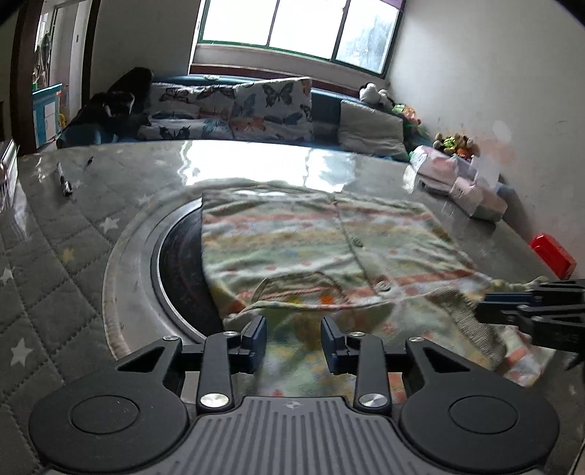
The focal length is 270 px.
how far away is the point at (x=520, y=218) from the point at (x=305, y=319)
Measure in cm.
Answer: Around 200.5 centimeters
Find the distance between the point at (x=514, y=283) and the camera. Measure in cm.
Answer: Around 32.0 centimeters
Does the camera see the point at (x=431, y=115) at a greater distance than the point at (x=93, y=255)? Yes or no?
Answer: Yes
